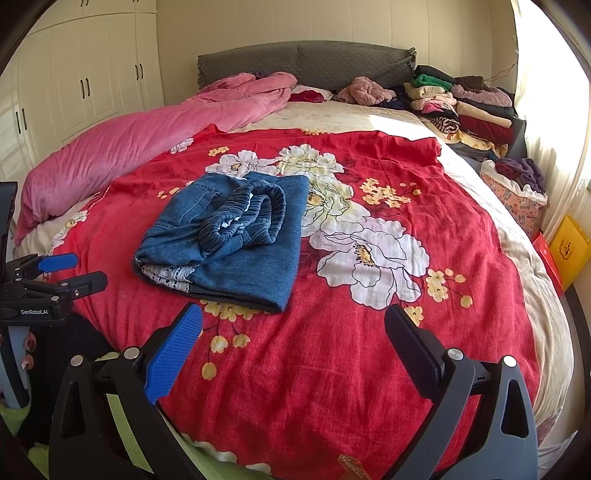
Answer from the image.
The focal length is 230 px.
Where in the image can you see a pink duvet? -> (148, 148)
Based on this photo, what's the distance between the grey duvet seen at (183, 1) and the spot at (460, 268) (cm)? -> not visible
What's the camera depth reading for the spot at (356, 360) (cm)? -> 16.5 cm
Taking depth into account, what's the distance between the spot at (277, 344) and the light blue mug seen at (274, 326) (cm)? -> light blue mug not found
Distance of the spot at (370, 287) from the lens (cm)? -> 21.8 cm
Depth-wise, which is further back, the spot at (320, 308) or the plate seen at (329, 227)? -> no plate in this image
